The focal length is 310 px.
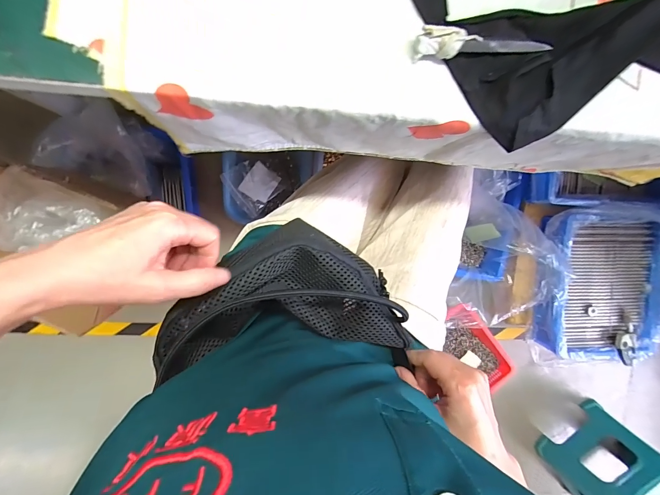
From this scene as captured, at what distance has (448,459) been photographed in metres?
0.121

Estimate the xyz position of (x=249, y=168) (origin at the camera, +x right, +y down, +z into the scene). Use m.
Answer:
(-0.233, -0.226, 0.894)

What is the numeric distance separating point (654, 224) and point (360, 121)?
107.4cm

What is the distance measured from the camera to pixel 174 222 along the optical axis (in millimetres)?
210

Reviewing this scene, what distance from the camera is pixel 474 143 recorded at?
0.300 metres

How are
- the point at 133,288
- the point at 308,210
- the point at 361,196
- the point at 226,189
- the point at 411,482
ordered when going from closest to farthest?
the point at 411,482, the point at 133,288, the point at 308,210, the point at 361,196, the point at 226,189

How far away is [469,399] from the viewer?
253 millimetres

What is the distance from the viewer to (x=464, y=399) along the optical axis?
252 mm

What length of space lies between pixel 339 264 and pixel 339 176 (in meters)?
0.273

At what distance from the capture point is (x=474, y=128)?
0.256 meters

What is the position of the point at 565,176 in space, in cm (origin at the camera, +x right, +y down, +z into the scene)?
(67.0, -20.1, 88.6)

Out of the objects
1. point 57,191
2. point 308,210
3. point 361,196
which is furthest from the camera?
point 57,191

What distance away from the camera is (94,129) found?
2.242ft

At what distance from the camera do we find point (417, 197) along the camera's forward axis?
48.5 cm

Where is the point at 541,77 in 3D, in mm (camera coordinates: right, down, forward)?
(166, -133, 245)

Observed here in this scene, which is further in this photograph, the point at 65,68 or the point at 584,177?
the point at 584,177

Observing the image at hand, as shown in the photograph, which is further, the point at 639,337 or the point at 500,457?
the point at 639,337

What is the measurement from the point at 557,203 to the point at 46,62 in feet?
3.329

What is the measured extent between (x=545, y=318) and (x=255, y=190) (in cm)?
92.1

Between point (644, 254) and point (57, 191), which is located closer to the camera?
point (57, 191)

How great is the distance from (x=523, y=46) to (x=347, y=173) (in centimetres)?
29.2

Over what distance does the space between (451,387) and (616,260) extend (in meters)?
0.982

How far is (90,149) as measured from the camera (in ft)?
2.372
